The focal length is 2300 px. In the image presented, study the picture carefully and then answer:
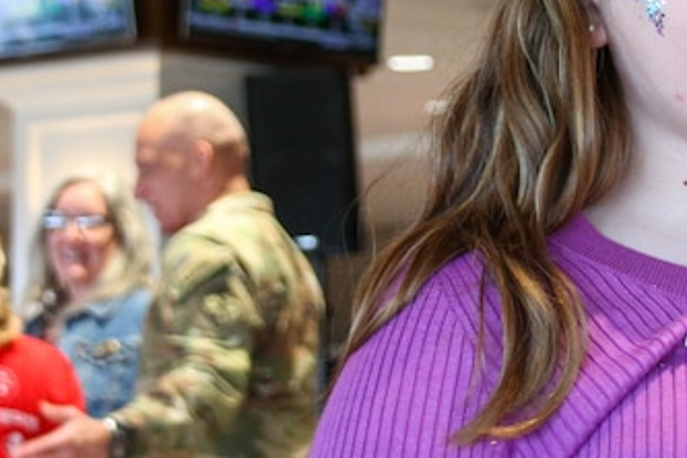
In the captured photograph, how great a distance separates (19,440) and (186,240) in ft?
1.96

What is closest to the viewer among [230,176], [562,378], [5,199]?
[562,378]

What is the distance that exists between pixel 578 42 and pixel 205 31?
6404 mm

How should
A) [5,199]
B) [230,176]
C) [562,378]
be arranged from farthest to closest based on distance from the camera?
[5,199] > [230,176] > [562,378]

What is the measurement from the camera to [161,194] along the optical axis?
205 inches

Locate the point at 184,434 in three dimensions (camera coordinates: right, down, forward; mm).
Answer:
(-317, 410, 4594)

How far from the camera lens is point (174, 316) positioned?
467cm

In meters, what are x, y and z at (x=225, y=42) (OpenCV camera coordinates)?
(-0.40, -0.64, 7.85)

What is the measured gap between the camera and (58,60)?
26.3 feet

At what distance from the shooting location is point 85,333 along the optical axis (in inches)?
226

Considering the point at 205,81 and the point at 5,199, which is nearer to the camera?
the point at 205,81

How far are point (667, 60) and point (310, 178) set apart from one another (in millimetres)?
6688

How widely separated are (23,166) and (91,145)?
0.32 meters

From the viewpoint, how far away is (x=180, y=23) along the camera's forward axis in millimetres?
7724

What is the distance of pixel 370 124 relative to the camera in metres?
15.9

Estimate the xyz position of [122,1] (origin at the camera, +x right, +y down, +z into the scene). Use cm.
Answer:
(-74, -76, 769)

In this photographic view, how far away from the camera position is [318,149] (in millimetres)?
7983

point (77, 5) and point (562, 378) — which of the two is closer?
point (562, 378)

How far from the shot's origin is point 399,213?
185 cm

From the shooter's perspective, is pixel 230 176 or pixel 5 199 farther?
pixel 5 199

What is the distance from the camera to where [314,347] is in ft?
16.0

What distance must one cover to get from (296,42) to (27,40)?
36.8 inches

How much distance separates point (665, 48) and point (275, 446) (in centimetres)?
340
